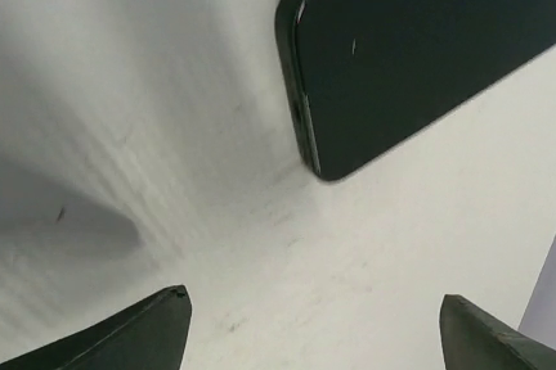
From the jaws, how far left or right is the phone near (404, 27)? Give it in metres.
The left/right gap between the gripper fingers and the phone near (404, 27) measures 0.027m to the right.

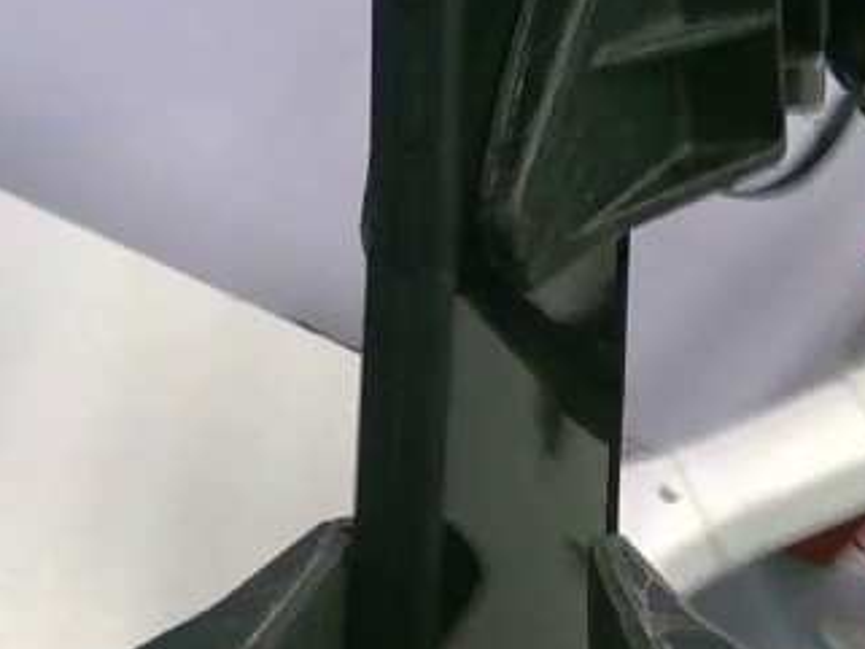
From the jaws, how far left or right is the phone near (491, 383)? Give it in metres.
The left/right gap between the gripper fingers and the phone near (491, 383) measures 0.003m to the right.

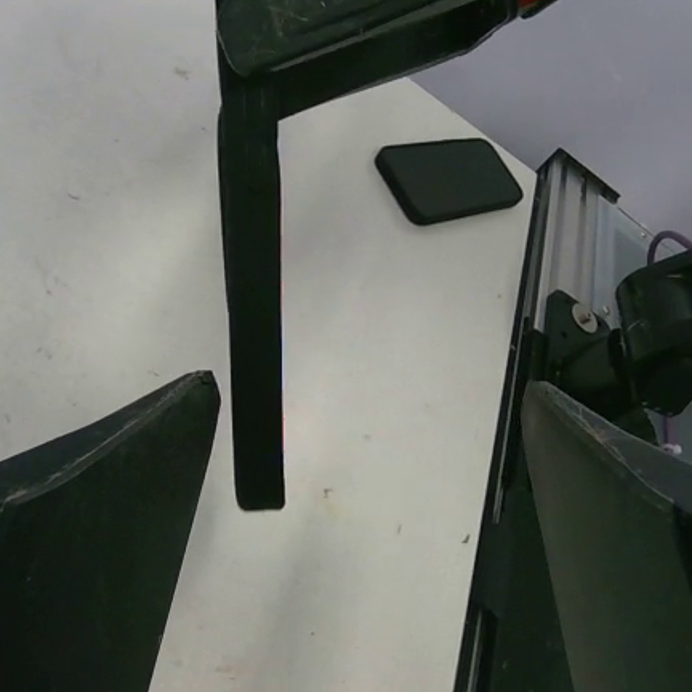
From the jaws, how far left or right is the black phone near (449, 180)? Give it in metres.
The left/right gap between the gripper fingers and the black phone near (449, 180) measures 0.053m to the right.

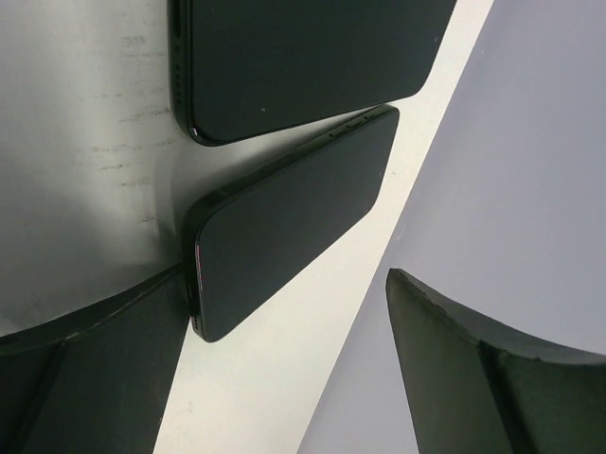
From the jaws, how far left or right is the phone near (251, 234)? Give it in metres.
The left/right gap between the gripper fingers and the phone near (251, 234) measures 0.015m to the left.

